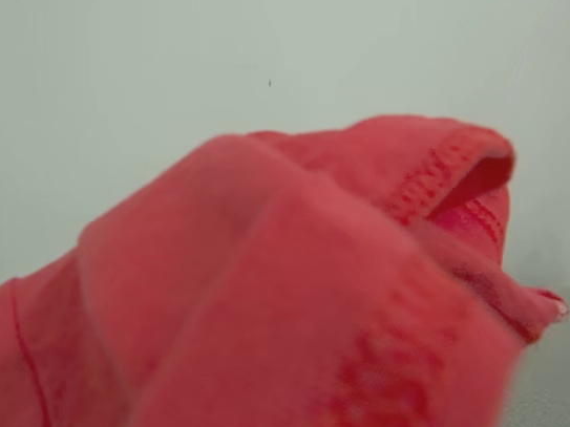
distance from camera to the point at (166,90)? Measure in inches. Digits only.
23.6
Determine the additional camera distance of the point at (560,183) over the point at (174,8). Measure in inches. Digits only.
26.2
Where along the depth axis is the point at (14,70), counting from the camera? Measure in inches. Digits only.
19.3
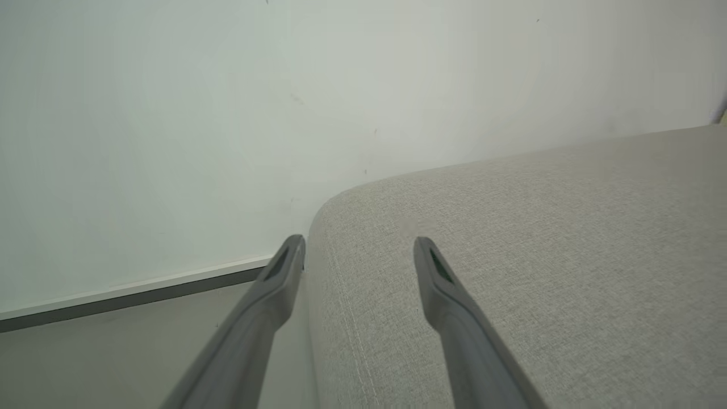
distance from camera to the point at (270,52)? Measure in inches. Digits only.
19.4
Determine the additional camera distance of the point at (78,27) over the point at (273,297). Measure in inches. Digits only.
12.8
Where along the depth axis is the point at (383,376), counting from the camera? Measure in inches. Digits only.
7.5
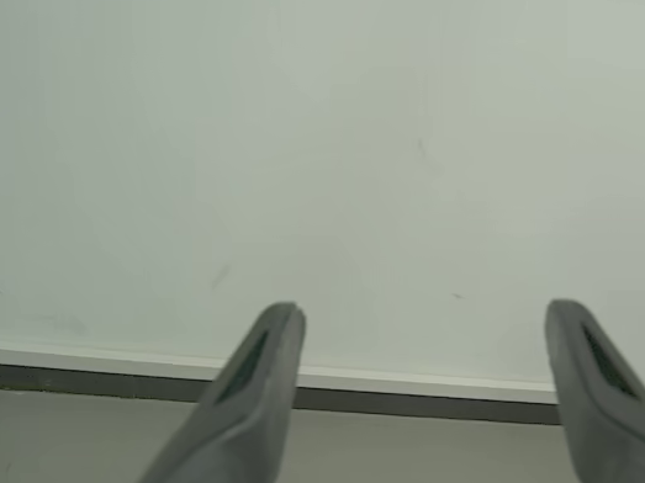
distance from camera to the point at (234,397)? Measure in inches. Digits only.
3.6
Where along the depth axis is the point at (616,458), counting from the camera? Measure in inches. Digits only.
2.8
